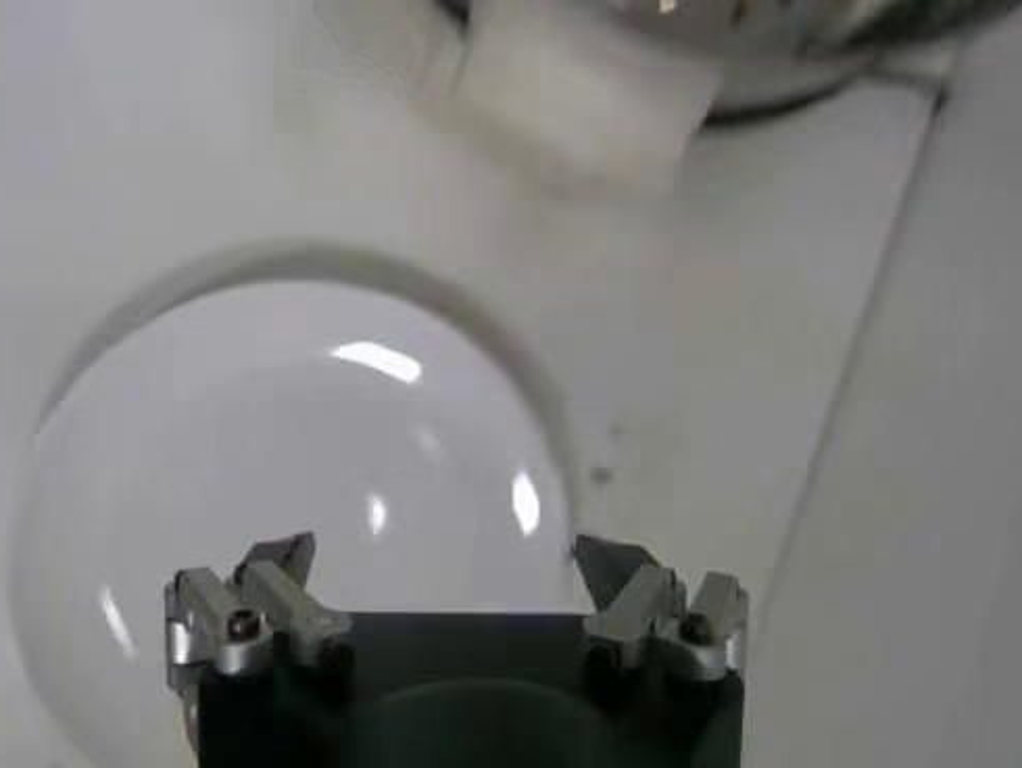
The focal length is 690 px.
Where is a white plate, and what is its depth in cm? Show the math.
Location: (297, 410)
Edge pixels: (10, 602), (523, 402)
Span in pixels = √((523 - 10)² + (602 - 402)²) = 551 px
True span ≈ 30.3 cm
Depth = focal length × true span / span in pixels = 690 × 30.3 / 551 = 37.9 cm
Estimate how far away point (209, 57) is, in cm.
37.1
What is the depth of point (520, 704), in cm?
13.3
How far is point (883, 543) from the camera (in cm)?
46.4
